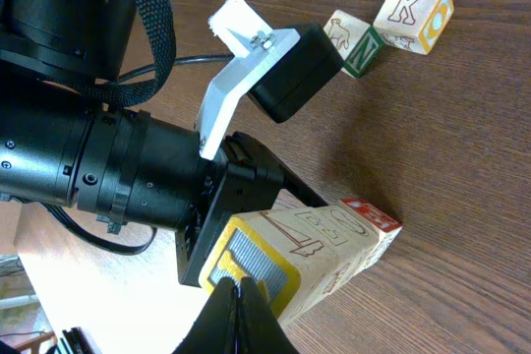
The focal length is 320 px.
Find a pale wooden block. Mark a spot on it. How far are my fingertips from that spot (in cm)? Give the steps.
Where the fingertips would meet: at (235, 293), depth ≈ 9.5 cm
Pale wooden block: at (412, 20), depth ≈ 18.7 cm
Ahead = object depth - fingertip depth = 18.7 - 9.5 = 9.2 cm
Right of the fingertips ≈ 10.4 cm
Down from the fingertips ≈ -12.7 cm
Straight-line distance = sqrt(ahead^2 + right^2 + down^2) = sqrt(9.2^2 + 10.4^2 + (-12.7)^2) = 18.8 cm
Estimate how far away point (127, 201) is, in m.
0.149
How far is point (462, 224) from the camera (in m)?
0.187
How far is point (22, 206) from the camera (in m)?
0.696
